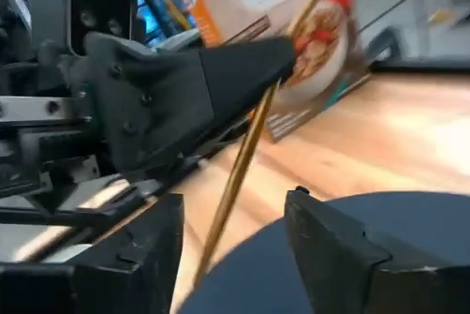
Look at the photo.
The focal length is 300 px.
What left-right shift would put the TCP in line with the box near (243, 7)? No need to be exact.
3 cm right

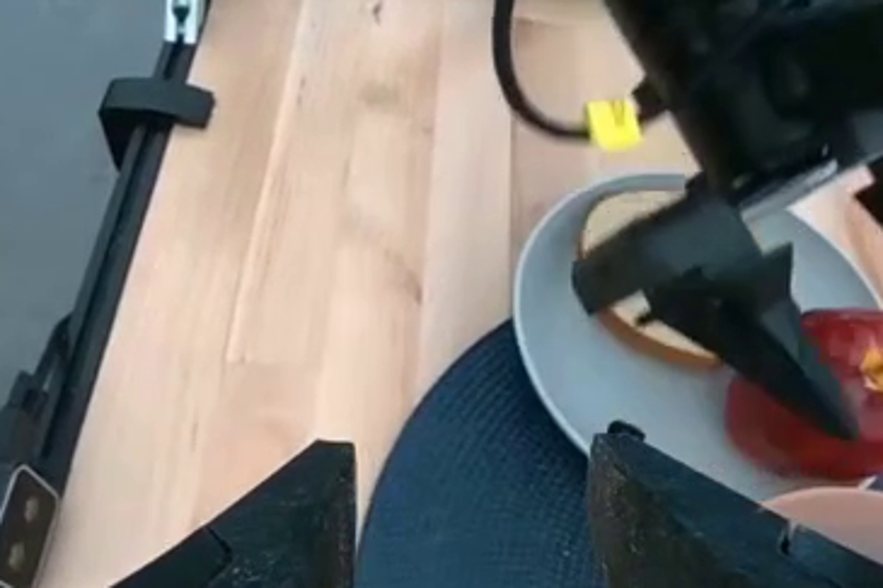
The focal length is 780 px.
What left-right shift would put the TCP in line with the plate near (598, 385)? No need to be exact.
8 cm right

